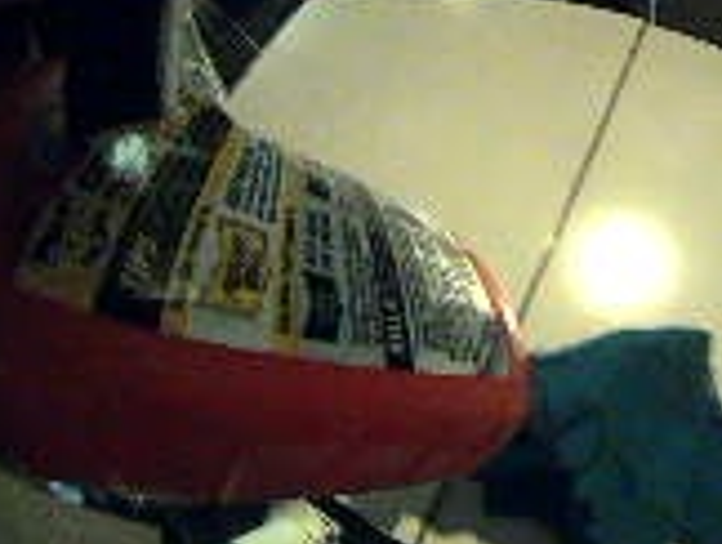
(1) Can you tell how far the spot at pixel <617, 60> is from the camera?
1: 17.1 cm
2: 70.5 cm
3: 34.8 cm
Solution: 3
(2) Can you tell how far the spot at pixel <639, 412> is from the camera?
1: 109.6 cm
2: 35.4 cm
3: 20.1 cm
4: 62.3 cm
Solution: 3
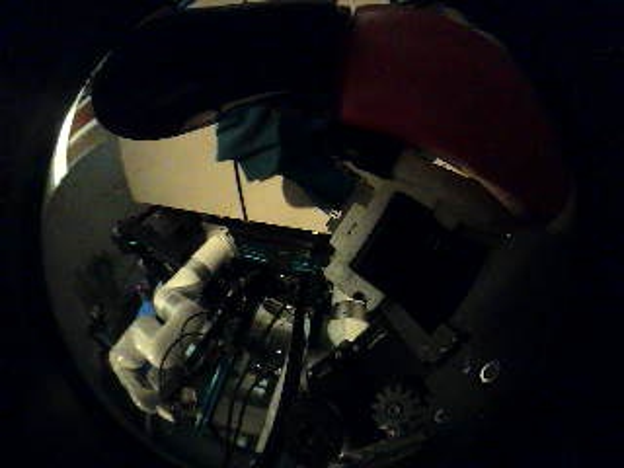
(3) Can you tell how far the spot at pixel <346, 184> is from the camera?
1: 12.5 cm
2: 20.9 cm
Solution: 2
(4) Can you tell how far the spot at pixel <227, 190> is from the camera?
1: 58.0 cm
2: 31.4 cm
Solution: 2
